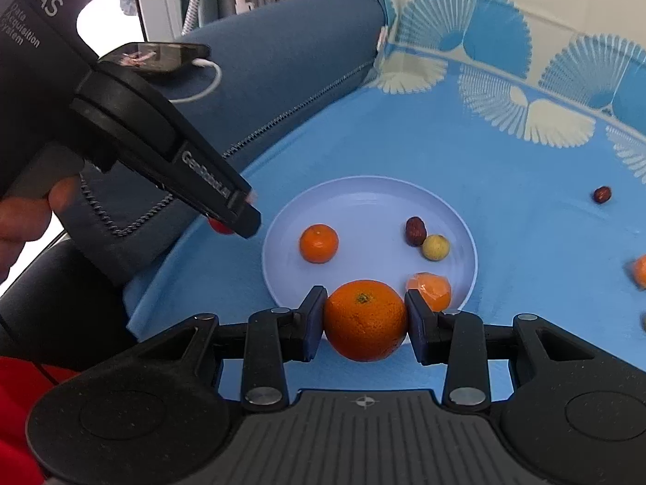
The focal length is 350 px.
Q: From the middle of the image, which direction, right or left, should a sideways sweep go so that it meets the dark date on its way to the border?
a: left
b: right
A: b
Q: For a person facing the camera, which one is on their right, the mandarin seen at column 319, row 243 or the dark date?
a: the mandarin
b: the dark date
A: a
